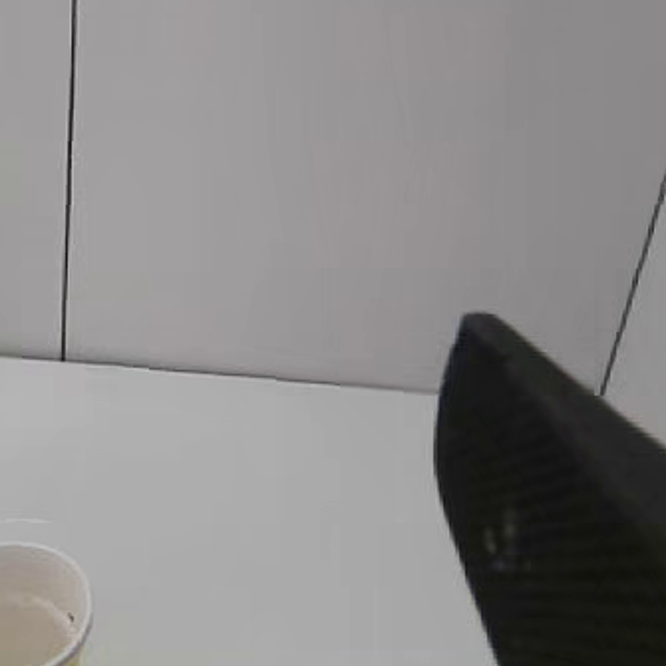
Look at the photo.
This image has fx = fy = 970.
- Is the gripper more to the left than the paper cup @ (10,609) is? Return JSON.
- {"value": false}
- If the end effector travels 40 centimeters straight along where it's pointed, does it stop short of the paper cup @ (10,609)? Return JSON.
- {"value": false}
